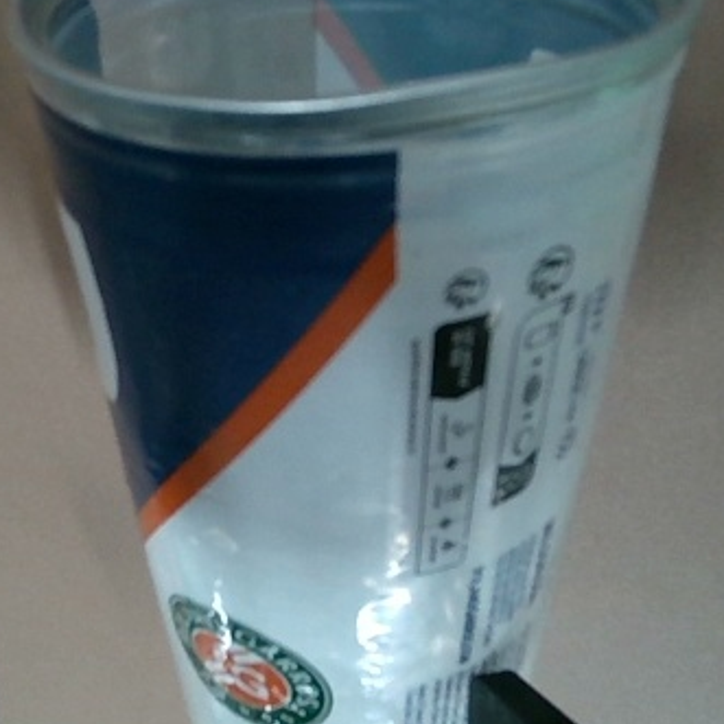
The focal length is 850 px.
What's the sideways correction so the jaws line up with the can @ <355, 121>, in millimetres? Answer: right by 16
